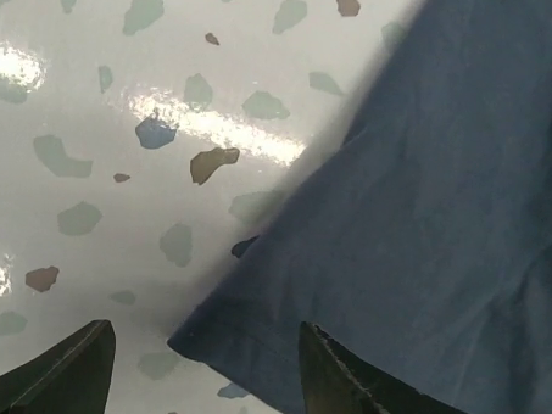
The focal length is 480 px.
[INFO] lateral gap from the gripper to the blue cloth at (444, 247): 10 cm right
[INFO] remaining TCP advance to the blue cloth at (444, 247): 5 cm
